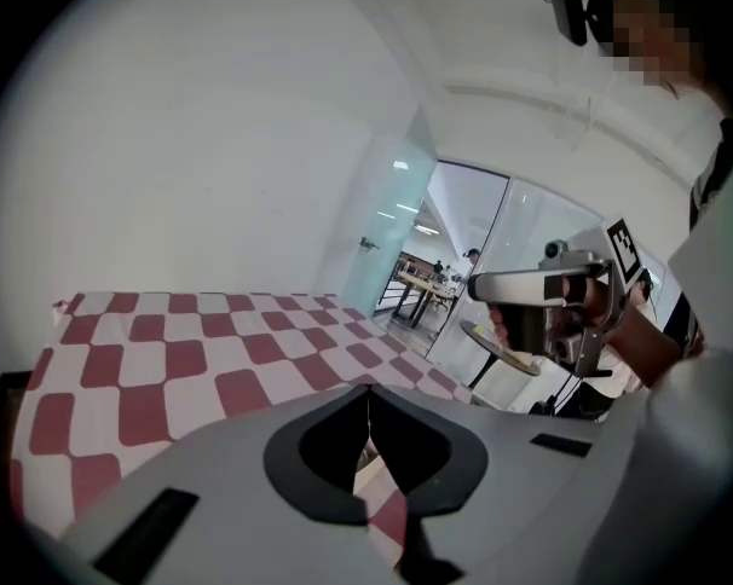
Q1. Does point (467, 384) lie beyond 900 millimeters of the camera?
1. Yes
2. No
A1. 1

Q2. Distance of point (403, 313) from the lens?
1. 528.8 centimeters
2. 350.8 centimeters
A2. 2

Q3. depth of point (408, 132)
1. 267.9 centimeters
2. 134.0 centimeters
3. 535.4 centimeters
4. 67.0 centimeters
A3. 2

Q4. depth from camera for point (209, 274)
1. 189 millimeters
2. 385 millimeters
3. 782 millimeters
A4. 3

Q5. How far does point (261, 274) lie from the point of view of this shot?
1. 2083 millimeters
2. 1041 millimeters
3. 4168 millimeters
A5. 2

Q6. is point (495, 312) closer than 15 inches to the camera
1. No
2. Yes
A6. 2

